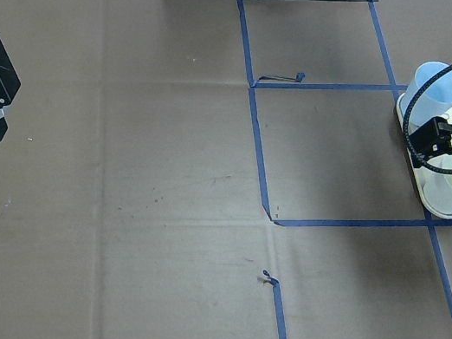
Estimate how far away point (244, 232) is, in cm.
85.7
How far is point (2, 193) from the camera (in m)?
0.867
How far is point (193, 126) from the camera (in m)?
0.942
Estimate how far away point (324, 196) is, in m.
0.893
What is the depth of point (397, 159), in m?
0.926
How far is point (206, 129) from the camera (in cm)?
94.1
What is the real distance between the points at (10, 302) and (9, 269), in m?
0.043
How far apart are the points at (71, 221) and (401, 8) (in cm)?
70.3
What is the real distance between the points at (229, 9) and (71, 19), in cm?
27.4
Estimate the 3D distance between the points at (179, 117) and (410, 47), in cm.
43.0
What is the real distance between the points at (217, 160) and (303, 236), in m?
0.165
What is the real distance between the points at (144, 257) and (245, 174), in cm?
19.9
